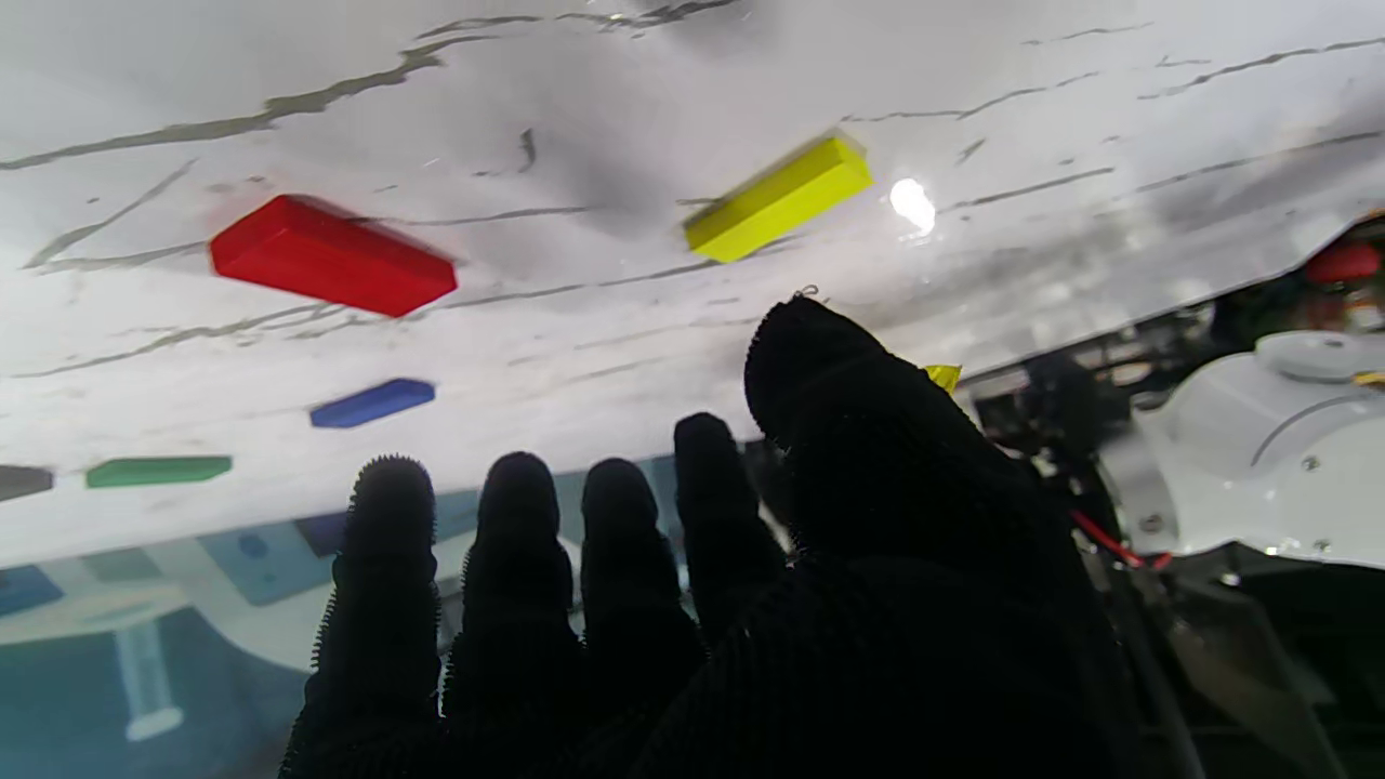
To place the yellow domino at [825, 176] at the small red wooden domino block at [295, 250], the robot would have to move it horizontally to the left in the image.
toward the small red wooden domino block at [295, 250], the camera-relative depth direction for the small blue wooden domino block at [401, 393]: closer
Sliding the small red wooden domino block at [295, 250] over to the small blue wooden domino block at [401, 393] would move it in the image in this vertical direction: down.
